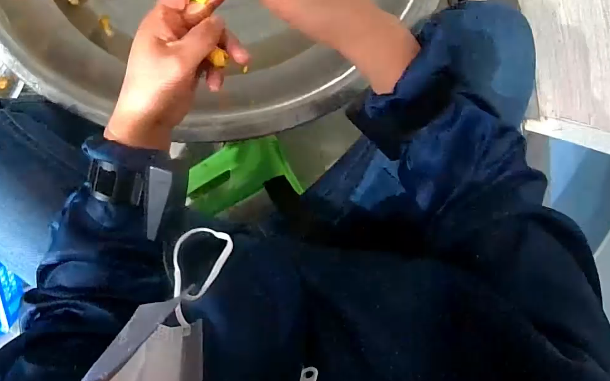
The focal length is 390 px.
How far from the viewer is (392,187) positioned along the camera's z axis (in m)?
0.440

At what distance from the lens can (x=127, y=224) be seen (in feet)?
1.008

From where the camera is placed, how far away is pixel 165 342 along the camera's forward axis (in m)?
0.184

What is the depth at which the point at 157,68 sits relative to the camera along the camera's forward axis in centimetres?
27.6

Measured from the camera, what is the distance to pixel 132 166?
11.94 inches

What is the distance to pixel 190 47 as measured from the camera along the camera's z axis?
27.8 centimetres

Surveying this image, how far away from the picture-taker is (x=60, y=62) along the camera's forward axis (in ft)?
1.521

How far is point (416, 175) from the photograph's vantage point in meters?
0.344
